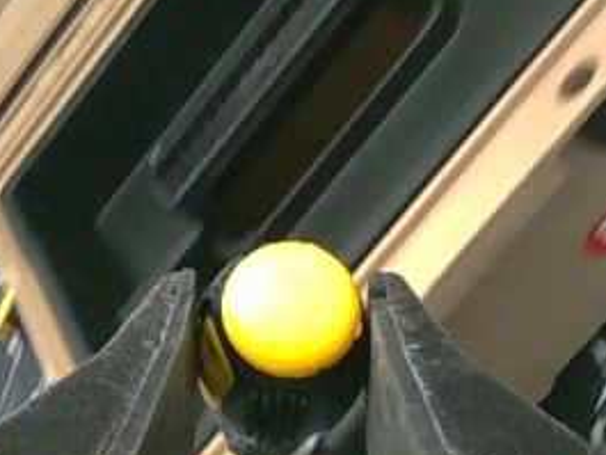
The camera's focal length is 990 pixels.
Seen from the camera, the spot at pixel (600, 241) lies at a depth of 0.390 m.
As far as I can tell, the yellow-and-black screwdriver at (291, 309) is 0.121 m from the camera.
Relative to the camera, the spot at pixel (529, 122) sits at a depth of 0.300 m.
From the camera's viewpoint, the closer of the spot at pixel (72, 26) and the spot at pixel (5, 348) is the spot at pixel (72, 26).
From the lens, the spot at pixel (492, 37) is about 0.380 m away.
The distance from the camera to the spot at pixel (227, 124) is 0.390 m.
